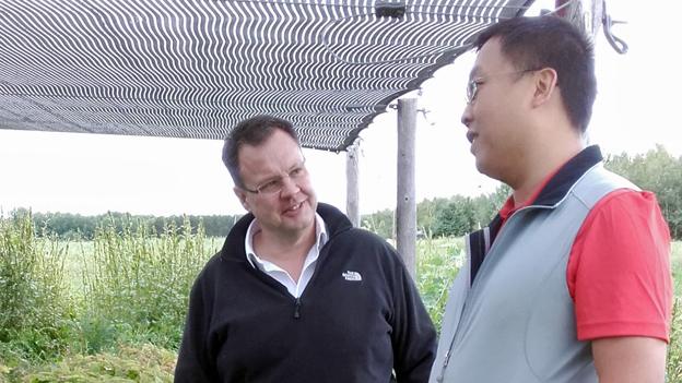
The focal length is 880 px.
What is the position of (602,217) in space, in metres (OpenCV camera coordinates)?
(0.37, 0.04, 1.24)

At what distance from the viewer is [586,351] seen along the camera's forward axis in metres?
1.28

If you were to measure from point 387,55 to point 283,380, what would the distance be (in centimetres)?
176

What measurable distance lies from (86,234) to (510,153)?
301 inches

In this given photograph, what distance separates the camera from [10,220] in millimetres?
7598

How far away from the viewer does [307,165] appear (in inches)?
107

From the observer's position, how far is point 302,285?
2518 mm

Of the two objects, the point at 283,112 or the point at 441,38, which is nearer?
the point at 441,38

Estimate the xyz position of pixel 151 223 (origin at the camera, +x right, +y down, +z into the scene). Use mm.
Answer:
(-1832, 306, 8539)

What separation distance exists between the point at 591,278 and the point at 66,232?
26.8 feet

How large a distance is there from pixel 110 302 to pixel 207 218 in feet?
5.57

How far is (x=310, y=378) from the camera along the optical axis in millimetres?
2391

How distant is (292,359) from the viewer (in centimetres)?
239

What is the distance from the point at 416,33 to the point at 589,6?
1.04m

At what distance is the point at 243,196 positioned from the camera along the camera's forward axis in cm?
270

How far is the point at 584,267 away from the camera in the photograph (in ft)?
4.04

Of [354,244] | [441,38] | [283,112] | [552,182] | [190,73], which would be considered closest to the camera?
[552,182]

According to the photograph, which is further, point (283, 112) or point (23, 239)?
point (23, 239)

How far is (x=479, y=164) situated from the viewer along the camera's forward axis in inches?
59.1

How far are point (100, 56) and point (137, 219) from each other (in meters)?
4.57

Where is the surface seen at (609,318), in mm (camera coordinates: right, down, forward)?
(362, 171, 1191)

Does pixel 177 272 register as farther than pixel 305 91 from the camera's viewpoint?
Yes

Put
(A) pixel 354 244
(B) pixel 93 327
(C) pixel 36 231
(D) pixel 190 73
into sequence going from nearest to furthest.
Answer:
(A) pixel 354 244 → (D) pixel 190 73 → (B) pixel 93 327 → (C) pixel 36 231
